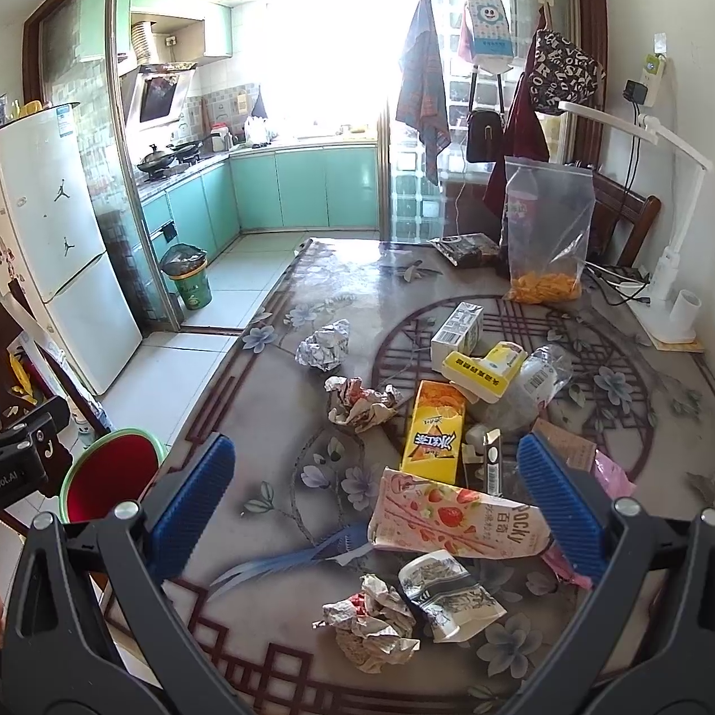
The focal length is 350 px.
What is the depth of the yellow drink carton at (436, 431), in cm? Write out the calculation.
True size ≈ 6.0 cm
Endpoints: (407, 426), (461, 436)
Size in pixels = √((461 - 407)² + (436 - 426)²) = 55 px
Depth = focal length · true size / size in pixels = 350 · 6.0 / 55 = 38.2 cm
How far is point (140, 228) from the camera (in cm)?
141.3
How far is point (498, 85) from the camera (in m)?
0.88
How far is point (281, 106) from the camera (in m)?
2.57
